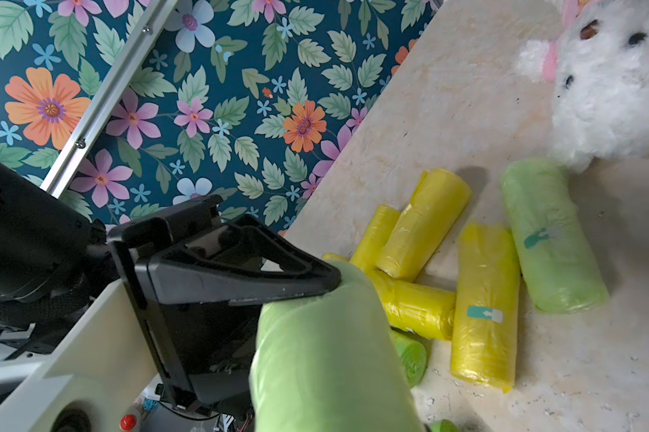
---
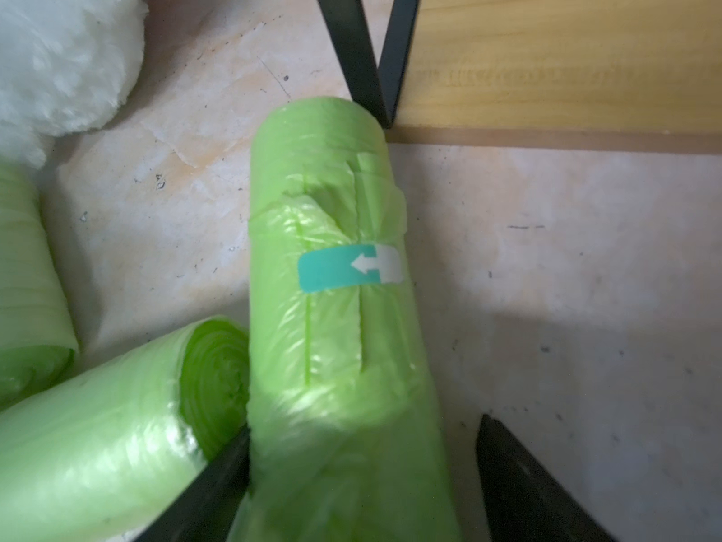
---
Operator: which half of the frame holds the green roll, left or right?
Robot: Left.
